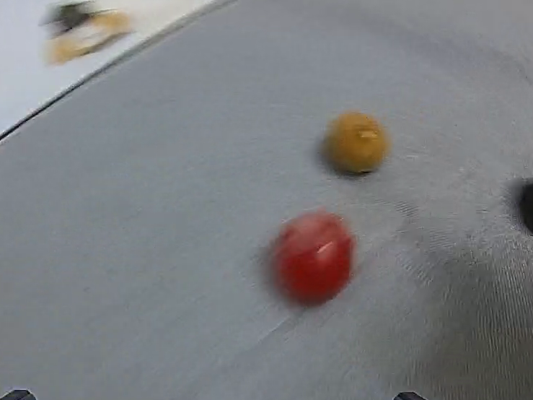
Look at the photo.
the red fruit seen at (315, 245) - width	1.1 in
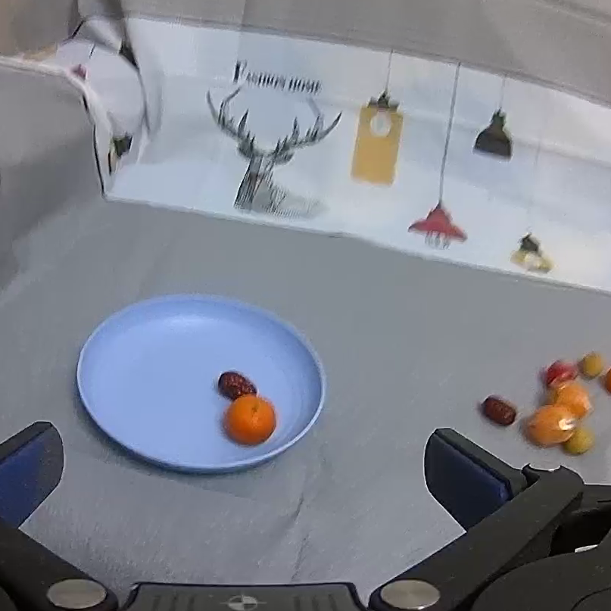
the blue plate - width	7.8 in
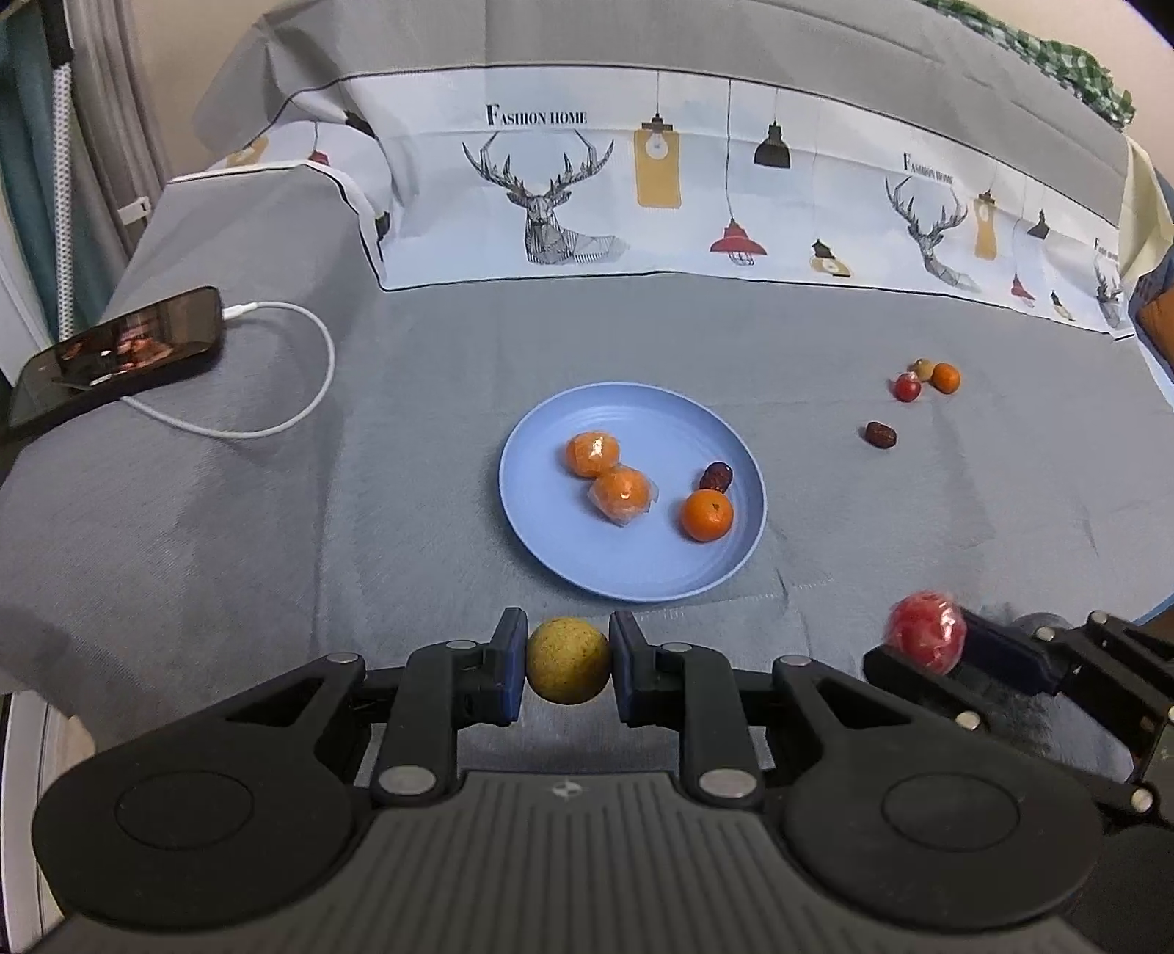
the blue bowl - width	7.9 in
